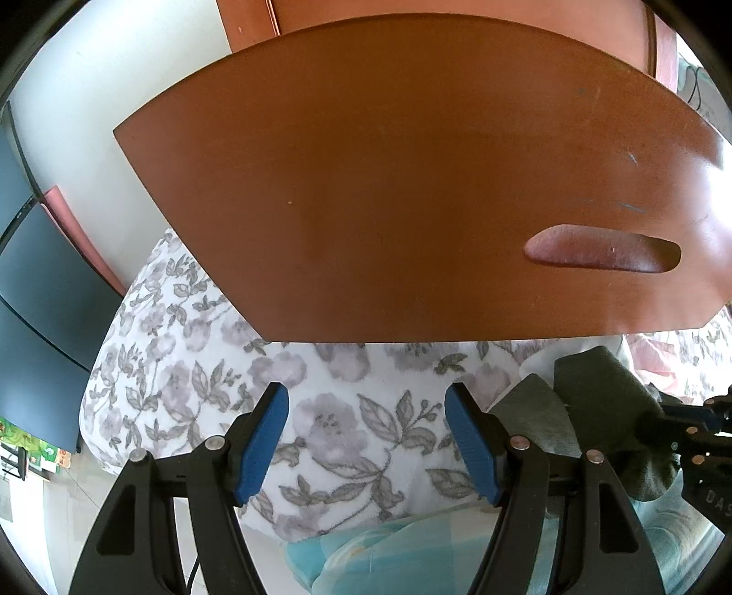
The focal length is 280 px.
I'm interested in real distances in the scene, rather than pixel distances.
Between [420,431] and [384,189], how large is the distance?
213 mm

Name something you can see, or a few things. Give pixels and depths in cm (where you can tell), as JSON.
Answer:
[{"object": "floral bedspread", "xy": [192, 366], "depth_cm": 30.0}, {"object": "underwear", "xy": [595, 399]}]

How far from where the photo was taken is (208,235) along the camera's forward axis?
0.268 ft

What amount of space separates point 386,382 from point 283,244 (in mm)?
196

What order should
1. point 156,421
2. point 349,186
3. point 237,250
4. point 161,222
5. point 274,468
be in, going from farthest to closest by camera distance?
point 161,222 > point 156,421 > point 274,468 > point 237,250 > point 349,186

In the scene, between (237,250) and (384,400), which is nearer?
(237,250)

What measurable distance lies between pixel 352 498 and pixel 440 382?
0.132 metres

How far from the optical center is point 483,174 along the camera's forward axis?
0.063 m

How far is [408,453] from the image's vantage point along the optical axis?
0.217m

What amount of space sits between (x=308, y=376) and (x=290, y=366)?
0.077ft

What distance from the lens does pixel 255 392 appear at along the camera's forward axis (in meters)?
0.270

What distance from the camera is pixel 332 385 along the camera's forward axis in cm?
26.1

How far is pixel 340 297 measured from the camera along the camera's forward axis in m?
0.104

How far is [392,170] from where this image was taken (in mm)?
66

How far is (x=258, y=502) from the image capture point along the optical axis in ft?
0.684

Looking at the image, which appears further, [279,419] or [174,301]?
[174,301]

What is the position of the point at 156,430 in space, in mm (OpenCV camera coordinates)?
(-264, 147, 260)

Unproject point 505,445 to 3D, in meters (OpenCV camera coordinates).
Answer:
(0.042, 0.039, 0.070)
